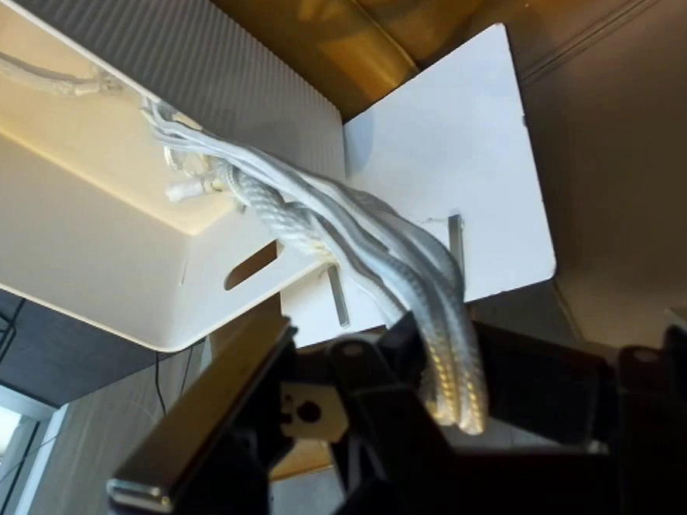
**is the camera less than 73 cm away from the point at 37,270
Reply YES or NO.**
YES

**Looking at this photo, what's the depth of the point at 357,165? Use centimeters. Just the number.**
53.8

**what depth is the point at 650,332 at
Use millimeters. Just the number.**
372

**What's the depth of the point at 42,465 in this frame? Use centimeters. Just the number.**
285.0

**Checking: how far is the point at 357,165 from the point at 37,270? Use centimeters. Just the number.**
33.4

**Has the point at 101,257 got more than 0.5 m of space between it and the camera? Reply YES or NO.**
YES

